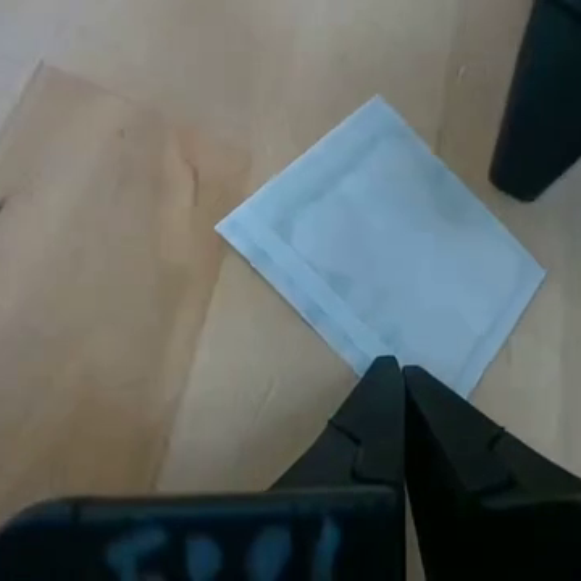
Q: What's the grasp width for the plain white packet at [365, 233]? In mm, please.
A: Approx. 64 millimetres.
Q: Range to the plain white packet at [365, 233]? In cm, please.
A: Approx. 12 centimetres.
